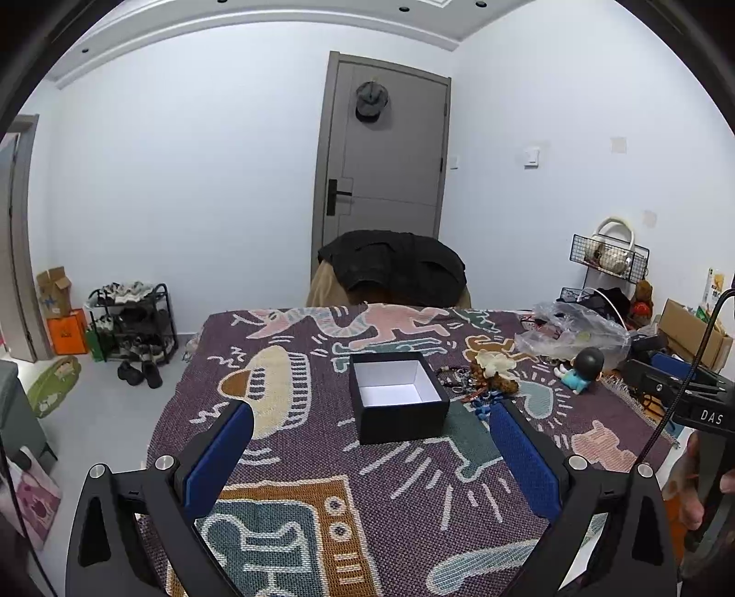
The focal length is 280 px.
The true length of the black jacket, not its pixel size, is 19 inches.
Of the pair the patterned blanket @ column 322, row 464 and the black jacket, the one farther out is the black jacket.
